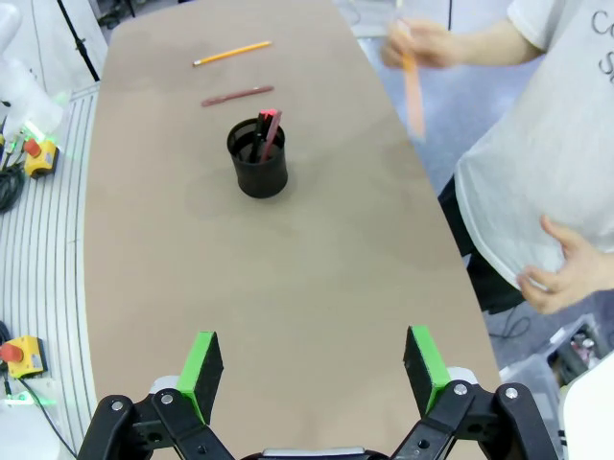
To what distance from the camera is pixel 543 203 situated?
45.5 centimetres

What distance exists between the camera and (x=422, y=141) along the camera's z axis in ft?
5.783

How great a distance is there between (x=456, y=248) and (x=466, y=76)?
2.009m

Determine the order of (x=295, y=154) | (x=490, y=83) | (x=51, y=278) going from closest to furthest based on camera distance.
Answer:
1. (x=295, y=154)
2. (x=51, y=278)
3. (x=490, y=83)

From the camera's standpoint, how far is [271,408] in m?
0.431

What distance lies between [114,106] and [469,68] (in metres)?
2.246

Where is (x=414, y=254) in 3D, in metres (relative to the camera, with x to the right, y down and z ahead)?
(0.164, 0.026, 0.516)

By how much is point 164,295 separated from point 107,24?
9.273 feet

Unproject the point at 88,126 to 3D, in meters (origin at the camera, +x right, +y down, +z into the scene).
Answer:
(-0.589, -0.301, 0.777)

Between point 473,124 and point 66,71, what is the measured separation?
94.01 inches

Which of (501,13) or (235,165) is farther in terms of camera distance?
(501,13)

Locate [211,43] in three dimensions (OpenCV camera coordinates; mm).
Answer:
(-221, -447, 697)

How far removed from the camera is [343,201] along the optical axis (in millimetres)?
548

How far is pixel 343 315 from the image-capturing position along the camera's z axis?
48.2cm

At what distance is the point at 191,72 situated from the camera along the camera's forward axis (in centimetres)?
66.0

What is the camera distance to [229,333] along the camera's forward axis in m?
0.469

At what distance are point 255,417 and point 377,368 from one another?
7.10 inches

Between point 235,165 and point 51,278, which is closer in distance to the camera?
point 235,165

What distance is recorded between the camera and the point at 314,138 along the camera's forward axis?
593 mm

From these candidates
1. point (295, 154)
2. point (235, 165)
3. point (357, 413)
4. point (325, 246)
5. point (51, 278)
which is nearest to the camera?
point (357, 413)

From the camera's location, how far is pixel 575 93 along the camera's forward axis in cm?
33.3

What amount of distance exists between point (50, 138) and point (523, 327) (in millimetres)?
1950

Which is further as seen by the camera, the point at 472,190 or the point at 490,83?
the point at 490,83
